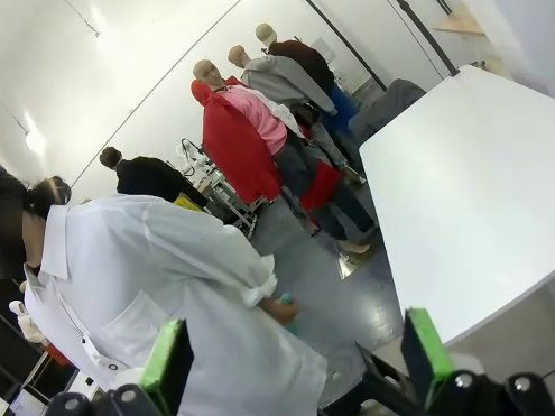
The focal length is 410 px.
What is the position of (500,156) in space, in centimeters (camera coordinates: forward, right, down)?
(85.6, 53.0, -12.2)

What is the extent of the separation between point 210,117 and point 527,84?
1.721 metres

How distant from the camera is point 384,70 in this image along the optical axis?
344.2 centimetres

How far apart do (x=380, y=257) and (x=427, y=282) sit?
1617 mm

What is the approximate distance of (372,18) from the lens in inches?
127.76

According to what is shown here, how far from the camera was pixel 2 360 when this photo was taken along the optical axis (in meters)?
5.747

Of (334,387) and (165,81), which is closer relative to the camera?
(334,387)

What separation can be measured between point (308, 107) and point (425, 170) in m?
2.182

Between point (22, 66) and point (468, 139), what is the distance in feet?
16.733

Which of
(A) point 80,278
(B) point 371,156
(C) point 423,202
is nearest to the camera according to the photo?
(A) point 80,278

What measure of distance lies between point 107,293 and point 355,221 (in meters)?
2.057

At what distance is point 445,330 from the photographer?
631 millimetres

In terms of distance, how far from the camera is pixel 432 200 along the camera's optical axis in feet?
3.128

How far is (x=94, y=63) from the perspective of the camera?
4071 mm

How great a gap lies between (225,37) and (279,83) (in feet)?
3.879

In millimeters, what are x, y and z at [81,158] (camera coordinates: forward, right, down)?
(4807, -2549, -638)

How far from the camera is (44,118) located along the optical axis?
14.946 feet

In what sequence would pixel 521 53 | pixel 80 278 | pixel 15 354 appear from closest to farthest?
pixel 80 278
pixel 521 53
pixel 15 354

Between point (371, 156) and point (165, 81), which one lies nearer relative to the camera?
point (371, 156)

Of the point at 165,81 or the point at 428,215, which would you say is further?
the point at 165,81

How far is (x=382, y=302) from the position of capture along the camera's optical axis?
202.1cm

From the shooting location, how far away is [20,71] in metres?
4.180

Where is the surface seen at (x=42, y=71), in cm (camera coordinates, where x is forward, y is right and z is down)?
(416.9, -288.4, -166.9)
